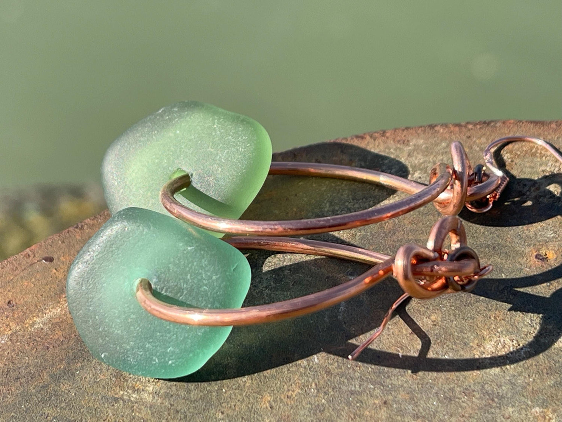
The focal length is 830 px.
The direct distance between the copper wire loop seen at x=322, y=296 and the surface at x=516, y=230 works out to 0.035 m.
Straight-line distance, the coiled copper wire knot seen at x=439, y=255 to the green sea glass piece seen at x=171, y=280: 0.030 m.
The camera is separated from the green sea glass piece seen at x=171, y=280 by 0.093 m.
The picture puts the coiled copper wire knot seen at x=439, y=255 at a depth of 0.093 m.
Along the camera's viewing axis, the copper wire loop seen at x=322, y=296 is 0.088 m out.
